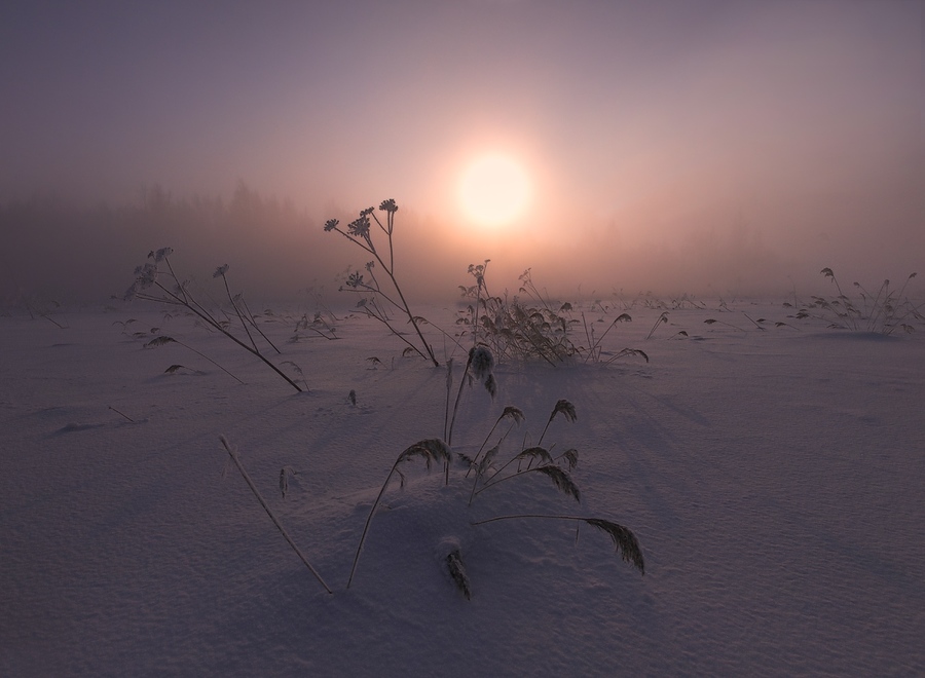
Q1. What would a ruler say the bare plant stalk @ (268, 510) is, lengthwise? [cm]
A1. 36.7

